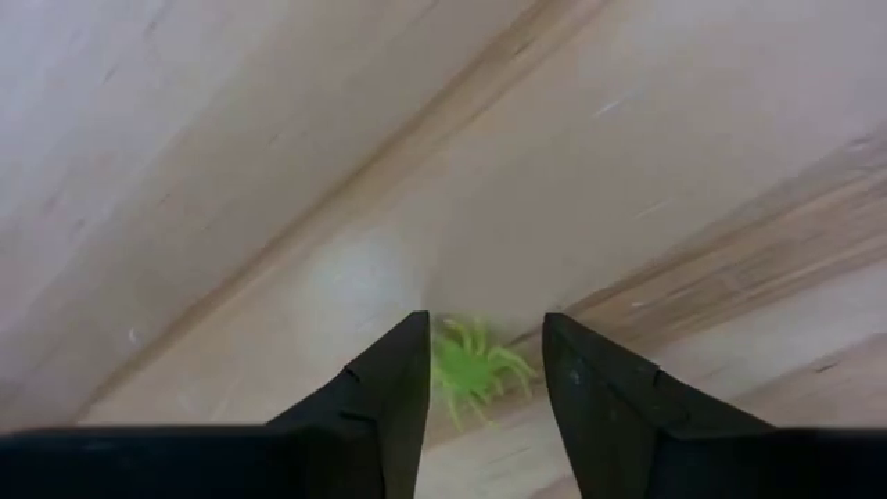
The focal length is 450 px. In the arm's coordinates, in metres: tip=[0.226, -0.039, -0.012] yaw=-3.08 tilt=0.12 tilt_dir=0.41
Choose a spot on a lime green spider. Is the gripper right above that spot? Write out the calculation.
Lime green spider: pixel (471, 373)
Where the gripper would land: (489, 331)
Gap right in the picture: about -0.005 m
Gap up in the picture: about -0.013 m
Picture right, in the arm's axes = (cos(yaw), sin(yaw)) = (cos(-3.08), sin(-3.08)) = (-0.998, -0.062)
Picture up, in the arm's axes = (-sin(yaw), cos(yaw)) = (0.062, -0.998)
Move = gap right * picture right + gap up * picture up = -0.005 * (-0.998, -0.062) + (-0.013) * (0.062, -0.998) = (0.004, 0.013) m
New position = tip + move = (0.226, -0.039) + (0.004, 0.013) = (0.230, -0.026) m
Length of the move = sqrt(0.004^2 + 0.013^2) = 0.014 m
Lined up (within 0.02 m)? 0.014 < 0.02, so yes
